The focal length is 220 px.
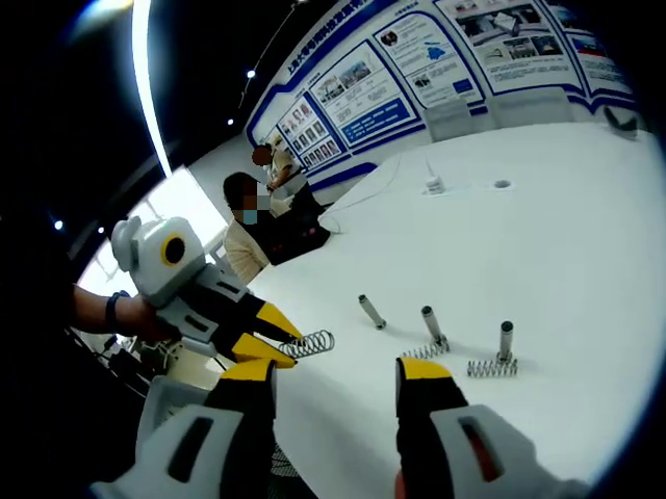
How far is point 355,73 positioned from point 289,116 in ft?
5.042

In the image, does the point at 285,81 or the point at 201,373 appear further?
the point at 285,81

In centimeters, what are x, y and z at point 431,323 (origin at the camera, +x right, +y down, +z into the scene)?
(9.2, 6.4, 19.2)

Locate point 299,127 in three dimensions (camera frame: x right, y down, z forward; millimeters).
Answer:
(-600, -2082, 3012)

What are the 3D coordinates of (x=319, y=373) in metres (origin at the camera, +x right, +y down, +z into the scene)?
(-0.023, 0.158, 0.268)

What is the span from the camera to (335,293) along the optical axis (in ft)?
1.323

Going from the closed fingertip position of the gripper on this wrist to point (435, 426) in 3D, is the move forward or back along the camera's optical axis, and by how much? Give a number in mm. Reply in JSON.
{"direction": "back", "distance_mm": 77}

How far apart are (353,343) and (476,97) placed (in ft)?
7.104

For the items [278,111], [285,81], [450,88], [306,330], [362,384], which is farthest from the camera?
[278,111]

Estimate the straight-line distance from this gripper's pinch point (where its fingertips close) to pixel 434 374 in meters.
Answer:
0.061

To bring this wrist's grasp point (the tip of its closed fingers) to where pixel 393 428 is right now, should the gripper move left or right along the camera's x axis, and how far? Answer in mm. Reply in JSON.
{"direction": "right", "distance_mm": 51}

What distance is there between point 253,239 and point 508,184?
3.253 ft

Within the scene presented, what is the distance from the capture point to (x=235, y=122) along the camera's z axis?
3794 millimetres

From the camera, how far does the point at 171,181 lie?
3.336 m

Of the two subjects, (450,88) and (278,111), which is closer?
(450,88)

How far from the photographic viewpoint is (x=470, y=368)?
6.42 inches

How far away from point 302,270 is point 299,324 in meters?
0.203

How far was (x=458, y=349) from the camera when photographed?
0.190 metres

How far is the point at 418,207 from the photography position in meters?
0.485

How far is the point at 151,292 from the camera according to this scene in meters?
0.131

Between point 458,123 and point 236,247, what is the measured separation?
190.5cm

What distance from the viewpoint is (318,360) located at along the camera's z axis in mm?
289

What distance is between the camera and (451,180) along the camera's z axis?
499 mm

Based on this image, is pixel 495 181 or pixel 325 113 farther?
pixel 325 113

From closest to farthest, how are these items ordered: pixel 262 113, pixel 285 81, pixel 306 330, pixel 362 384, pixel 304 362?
pixel 362 384 → pixel 304 362 → pixel 306 330 → pixel 285 81 → pixel 262 113

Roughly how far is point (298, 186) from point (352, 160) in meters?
0.980

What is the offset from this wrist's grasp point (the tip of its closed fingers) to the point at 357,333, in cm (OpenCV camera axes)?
(2.5, 4.4, 16.9)
